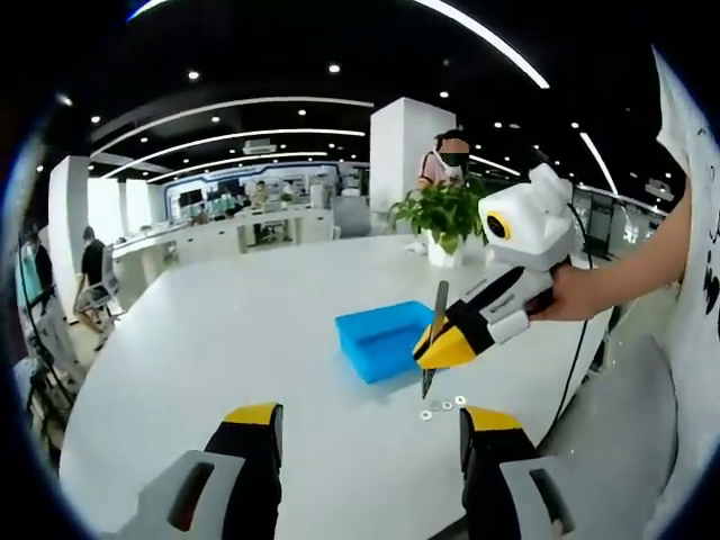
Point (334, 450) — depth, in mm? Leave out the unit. 229
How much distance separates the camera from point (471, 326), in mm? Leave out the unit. 179
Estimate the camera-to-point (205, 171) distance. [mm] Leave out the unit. 3924
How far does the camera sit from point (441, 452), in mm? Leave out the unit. 223
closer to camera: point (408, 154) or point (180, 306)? point (180, 306)
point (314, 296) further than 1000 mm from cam no
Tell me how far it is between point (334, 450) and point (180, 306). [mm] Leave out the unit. 607
